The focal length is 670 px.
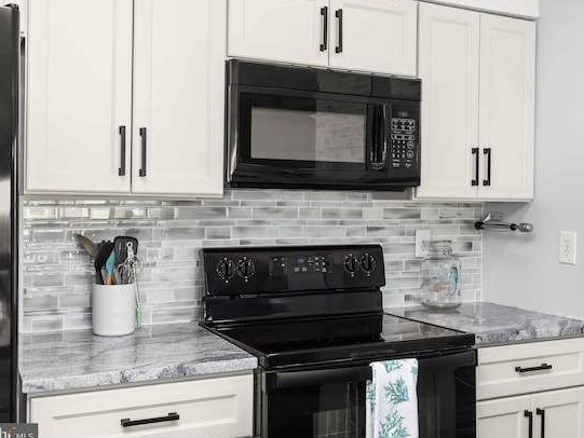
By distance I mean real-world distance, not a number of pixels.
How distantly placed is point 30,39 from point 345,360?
1.28 m

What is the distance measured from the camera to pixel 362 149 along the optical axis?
234cm

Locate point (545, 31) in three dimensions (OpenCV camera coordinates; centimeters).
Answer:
(101, -75, 265)

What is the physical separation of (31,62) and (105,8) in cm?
27

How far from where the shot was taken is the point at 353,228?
2.73m

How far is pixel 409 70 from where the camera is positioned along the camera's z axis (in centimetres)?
245

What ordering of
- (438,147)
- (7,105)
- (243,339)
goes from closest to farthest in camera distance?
(7,105), (243,339), (438,147)

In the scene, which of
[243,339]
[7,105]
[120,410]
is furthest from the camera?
[243,339]

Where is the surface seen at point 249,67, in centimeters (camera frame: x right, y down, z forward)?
(-13, -49, 216)

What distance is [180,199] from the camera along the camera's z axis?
2303mm

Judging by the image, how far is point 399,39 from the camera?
2435 mm

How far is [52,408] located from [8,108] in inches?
30.2

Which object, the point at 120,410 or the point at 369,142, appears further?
the point at 369,142

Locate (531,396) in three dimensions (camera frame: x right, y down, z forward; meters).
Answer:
(0.84, 0.62, 2.34)

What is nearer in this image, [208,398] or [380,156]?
[208,398]

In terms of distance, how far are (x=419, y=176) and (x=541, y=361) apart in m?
0.79

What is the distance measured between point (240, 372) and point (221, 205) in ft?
2.57

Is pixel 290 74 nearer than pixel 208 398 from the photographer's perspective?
No

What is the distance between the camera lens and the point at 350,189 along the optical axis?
7.71 ft

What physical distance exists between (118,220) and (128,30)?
655 millimetres

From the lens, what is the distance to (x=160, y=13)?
6.82ft

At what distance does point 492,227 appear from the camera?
287 cm

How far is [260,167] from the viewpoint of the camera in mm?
2175
